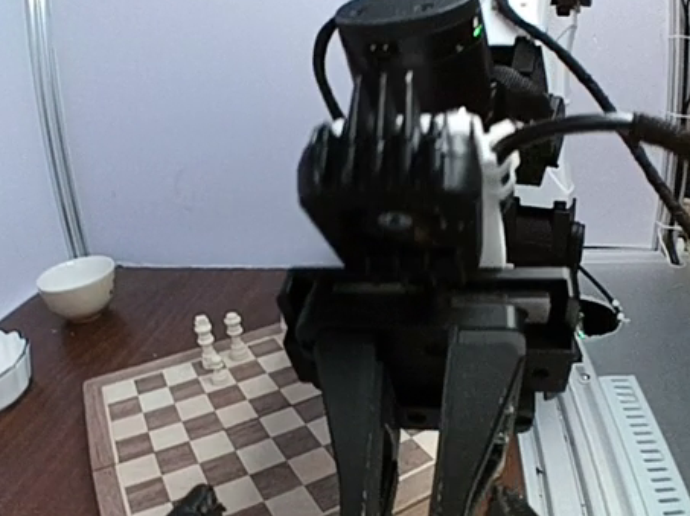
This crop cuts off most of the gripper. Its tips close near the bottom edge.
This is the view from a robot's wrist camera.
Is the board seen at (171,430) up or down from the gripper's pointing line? Down
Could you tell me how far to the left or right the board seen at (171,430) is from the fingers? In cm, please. Left: 15.3 cm
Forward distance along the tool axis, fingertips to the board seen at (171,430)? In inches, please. Roughly 9.1 in
